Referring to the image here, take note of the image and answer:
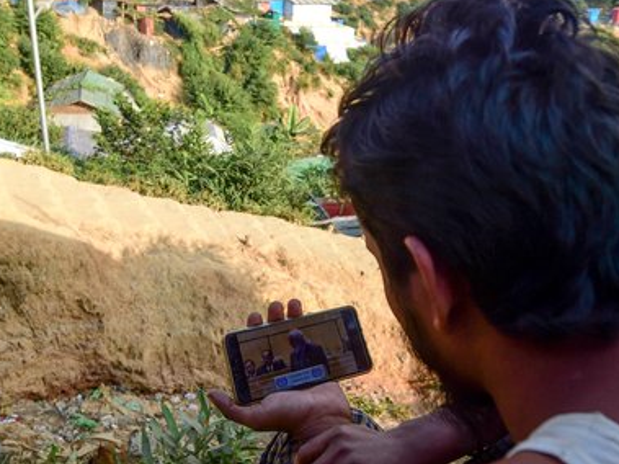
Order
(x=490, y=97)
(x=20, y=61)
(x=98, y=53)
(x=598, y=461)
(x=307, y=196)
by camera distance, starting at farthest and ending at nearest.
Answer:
(x=98, y=53) > (x=20, y=61) > (x=307, y=196) > (x=490, y=97) > (x=598, y=461)

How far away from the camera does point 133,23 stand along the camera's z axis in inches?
1079

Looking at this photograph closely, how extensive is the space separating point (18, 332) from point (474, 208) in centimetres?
466

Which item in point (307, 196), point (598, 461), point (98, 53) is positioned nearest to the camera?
point (598, 461)

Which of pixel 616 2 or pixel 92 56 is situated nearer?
pixel 92 56

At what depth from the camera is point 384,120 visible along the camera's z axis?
81 centimetres

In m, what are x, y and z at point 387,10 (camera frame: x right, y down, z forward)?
(5.21, -14.61, 44.89)

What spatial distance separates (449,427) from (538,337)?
0.56 m

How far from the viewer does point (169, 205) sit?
22.6 feet

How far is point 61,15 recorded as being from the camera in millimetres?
25323

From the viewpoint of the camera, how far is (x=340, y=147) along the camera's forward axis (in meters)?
0.89

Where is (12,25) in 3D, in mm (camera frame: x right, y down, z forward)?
(-8775, -6123, 21025)

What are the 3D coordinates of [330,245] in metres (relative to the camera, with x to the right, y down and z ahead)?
(0.22, 0.14, 6.96)

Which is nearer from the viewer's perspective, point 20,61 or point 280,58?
point 20,61

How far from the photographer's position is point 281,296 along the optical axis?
598cm

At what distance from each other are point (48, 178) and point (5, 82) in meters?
14.6

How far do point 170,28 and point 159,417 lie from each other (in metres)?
25.6

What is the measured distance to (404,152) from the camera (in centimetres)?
79

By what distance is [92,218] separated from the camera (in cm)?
584

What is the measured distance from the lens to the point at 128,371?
5.04 meters

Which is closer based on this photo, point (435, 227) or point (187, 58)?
point (435, 227)

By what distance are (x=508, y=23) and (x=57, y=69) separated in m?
22.6

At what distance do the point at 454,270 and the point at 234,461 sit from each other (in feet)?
9.61
